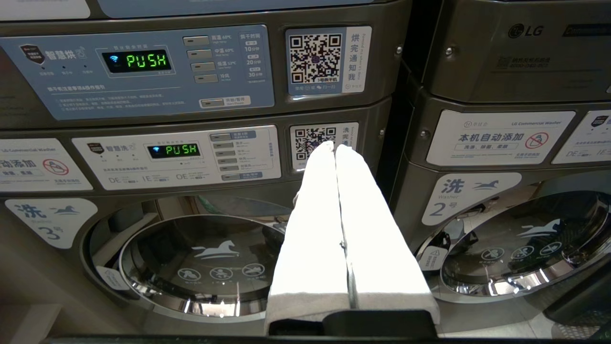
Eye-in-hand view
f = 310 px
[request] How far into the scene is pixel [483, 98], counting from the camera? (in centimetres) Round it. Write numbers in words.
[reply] Forty-four centimetres.
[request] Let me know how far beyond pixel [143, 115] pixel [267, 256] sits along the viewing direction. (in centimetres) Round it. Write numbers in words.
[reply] Thirty-one centimetres.
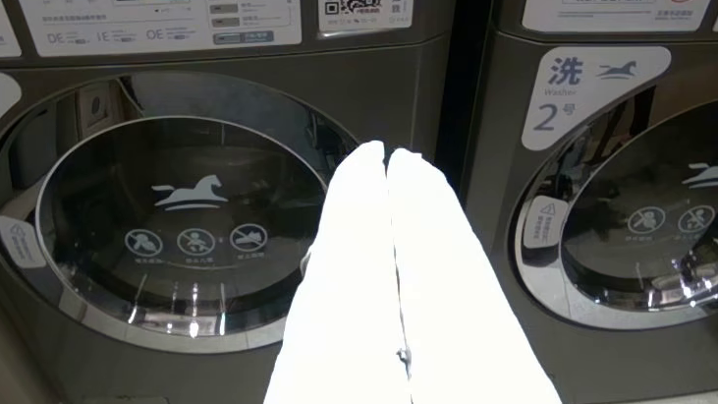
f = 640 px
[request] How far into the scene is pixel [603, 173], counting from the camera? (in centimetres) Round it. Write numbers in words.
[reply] Ninety-one centimetres.
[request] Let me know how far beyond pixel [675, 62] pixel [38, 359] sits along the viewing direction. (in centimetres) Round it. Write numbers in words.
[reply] Thirty-six centimetres.
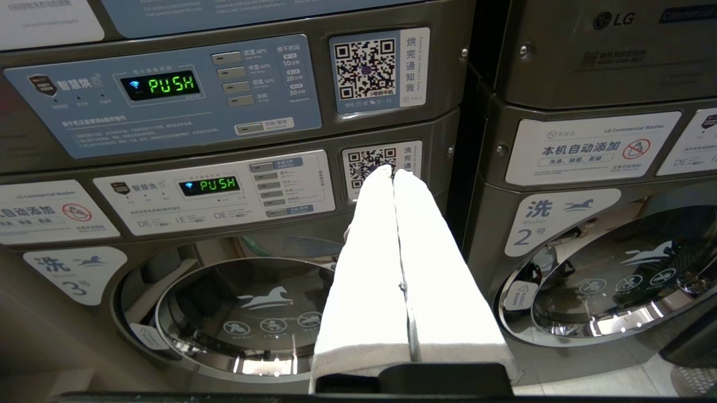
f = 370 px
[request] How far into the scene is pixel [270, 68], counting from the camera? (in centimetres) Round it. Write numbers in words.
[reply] Thirty-seven centimetres.
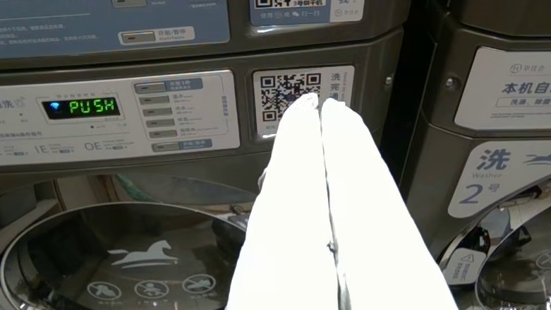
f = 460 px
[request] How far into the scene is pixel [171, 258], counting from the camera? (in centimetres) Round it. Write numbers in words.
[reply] Seventy-one centimetres.
